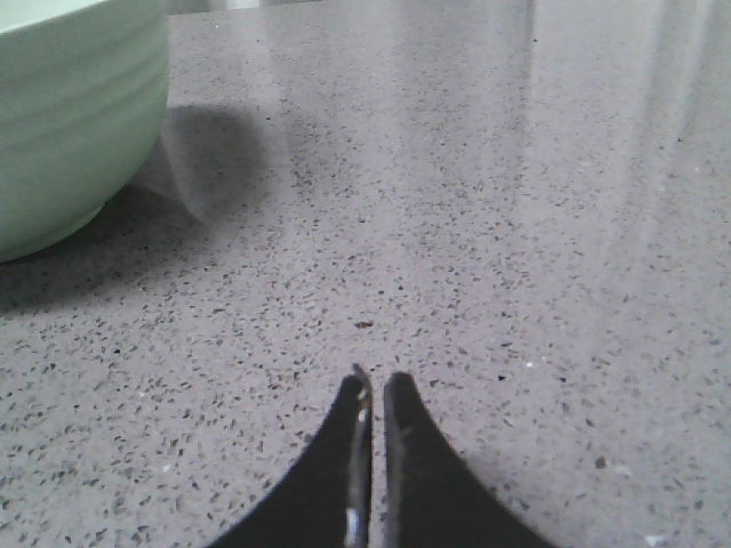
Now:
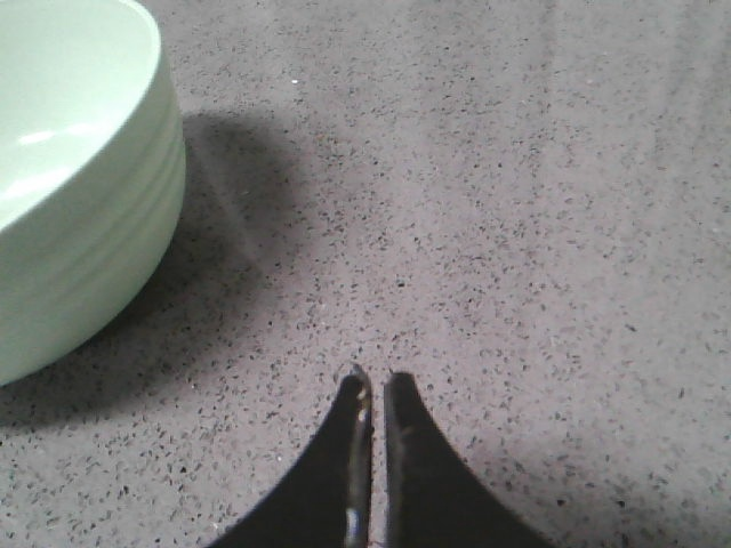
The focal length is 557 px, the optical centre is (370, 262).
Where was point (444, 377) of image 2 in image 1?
[396, 285]
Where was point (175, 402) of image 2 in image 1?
[120, 300]
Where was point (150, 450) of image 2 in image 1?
[85, 336]
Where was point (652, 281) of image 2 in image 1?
[601, 222]
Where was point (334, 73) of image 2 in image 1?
[319, 84]
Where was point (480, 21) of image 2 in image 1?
[455, 56]
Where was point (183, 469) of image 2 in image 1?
[117, 351]
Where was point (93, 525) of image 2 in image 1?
[9, 394]
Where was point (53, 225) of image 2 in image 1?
[32, 60]
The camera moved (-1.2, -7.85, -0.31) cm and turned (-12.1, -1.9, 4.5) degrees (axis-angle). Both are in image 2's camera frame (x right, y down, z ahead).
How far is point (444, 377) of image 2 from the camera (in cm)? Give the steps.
Same point in image 1: (396, 285)
Lens distortion: small
With the camera's turn undone = (396, 285) rotated by (12.1, 1.9, -4.5) degrees = (412, 164)
Disparity in y = 164 − 377 = -213 px
Pixels from centre = 164 − 262 = -98 px
Depth = (focal length × move down − pixels from centre × move ahead) ÷ disparity = (557 × (-7.85) − (-98) × (-0.31)) ÷ (-213) = (-4372.45 − 30.38) ÷ (-213) = -4402.83 ÷ (-213) = 20.7 cm
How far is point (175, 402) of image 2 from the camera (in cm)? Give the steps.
Same point in image 1: (120, 300)
Lens distortion: small
With the camera's turn undone = (120, 300) rotated by (12.1, 1.9, -4.5) degrees = (140, 201)
Disparity in y = 201 − 402 = -201 px
Pixels from centre = 201 − 262 = -61 px
Depth = (focal length × move down − pixels from centre × move ahead) ÷ disparity = (557 × (-7.85) − (-61) × (-0.31)) ÷ (-201) = (-4372.45 − 18.91) ÷ (-201) = -4391.36 ÷ (-201) = 21.8 cm
